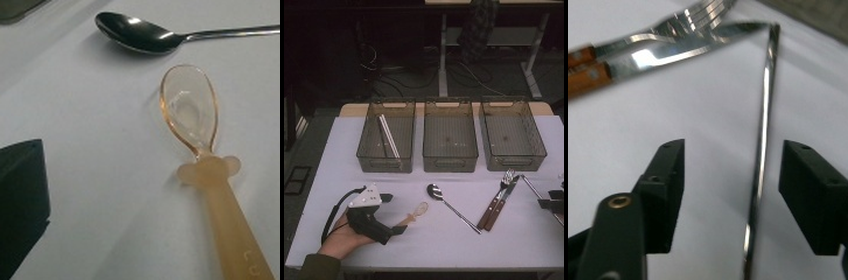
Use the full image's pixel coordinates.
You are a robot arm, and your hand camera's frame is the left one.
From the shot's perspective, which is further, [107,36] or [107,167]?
[107,36]

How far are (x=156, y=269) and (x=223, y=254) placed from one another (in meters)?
0.03

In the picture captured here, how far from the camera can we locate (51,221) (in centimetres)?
13.8

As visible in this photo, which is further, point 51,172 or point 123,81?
point 123,81

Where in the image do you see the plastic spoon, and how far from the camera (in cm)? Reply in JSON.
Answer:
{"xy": [214, 181], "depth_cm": 13.8}

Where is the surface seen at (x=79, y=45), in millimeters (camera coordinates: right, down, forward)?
(-35, -56, 201)

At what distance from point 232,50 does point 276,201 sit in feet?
0.34

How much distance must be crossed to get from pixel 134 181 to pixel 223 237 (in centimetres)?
4.6

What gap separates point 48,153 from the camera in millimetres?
157

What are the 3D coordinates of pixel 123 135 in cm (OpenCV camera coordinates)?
(-0.8, -0.2, 16.3)

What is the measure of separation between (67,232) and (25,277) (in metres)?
0.02

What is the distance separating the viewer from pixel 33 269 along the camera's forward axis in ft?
0.42

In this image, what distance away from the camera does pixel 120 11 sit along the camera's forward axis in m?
0.22

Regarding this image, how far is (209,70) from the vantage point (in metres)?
0.19

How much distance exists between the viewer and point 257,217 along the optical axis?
0.14 meters

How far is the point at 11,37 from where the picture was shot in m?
0.20

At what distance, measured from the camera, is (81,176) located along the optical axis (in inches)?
5.90

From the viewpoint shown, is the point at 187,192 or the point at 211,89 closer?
the point at 187,192
